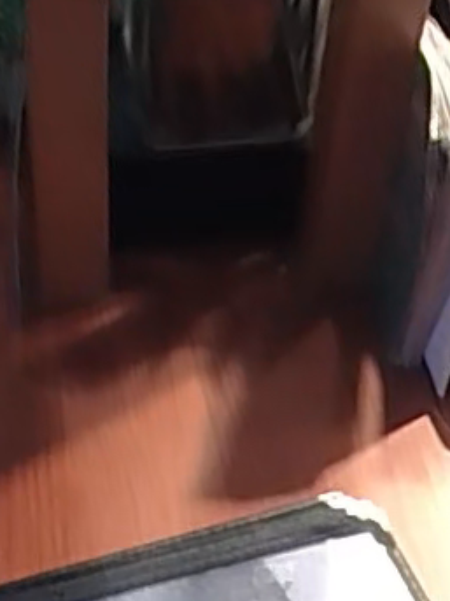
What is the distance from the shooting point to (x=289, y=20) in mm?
781

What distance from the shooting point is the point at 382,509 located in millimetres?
672

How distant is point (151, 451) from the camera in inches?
27.93

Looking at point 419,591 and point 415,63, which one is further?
point 415,63

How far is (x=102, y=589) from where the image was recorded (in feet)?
2.009

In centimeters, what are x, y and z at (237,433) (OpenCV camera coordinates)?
(0.8, 8.9, 72.5)

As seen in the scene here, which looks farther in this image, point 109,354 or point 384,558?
point 109,354

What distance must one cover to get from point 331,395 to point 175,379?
11.3cm

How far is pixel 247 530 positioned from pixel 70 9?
0.352 m

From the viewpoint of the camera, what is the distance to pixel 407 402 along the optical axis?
29.96 inches

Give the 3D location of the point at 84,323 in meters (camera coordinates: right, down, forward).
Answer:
(-0.102, 0.017, 0.791)

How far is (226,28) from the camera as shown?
80.2 centimetres

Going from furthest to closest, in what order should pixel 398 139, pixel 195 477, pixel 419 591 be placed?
pixel 398 139, pixel 195 477, pixel 419 591

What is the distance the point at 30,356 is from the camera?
2.543 ft

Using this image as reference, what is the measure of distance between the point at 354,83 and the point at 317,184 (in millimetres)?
85

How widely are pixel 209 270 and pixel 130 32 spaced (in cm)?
19.8

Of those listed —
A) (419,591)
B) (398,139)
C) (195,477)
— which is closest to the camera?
(419,591)

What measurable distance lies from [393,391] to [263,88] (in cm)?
27.1

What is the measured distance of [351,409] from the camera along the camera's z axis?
2.497 feet

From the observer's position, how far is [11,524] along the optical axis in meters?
0.657

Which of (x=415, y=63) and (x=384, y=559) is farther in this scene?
(x=415, y=63)

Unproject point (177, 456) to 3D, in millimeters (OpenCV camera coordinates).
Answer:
(-31, 102, 708)

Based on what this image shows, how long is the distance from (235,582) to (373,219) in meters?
0.300
